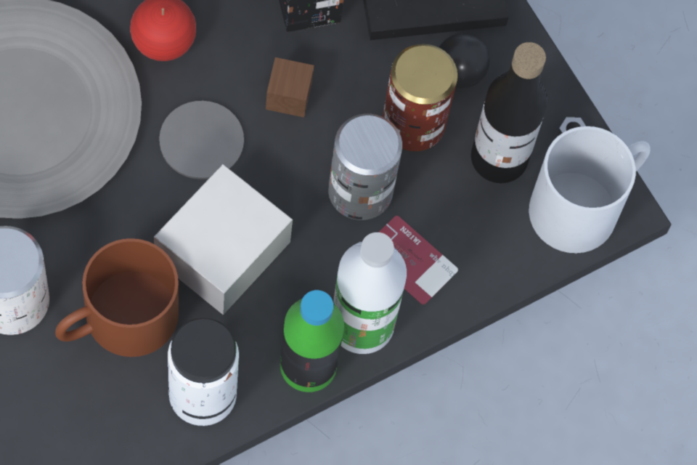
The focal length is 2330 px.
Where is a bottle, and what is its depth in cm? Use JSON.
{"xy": [311, 342], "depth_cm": 217.8}
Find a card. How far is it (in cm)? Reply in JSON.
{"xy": [419, 261], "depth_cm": 235.5}
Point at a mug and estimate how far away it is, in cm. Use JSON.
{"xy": [584, 182], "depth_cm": 239.6}
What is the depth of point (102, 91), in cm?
239.5
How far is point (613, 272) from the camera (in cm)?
304.2
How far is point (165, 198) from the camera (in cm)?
236.4
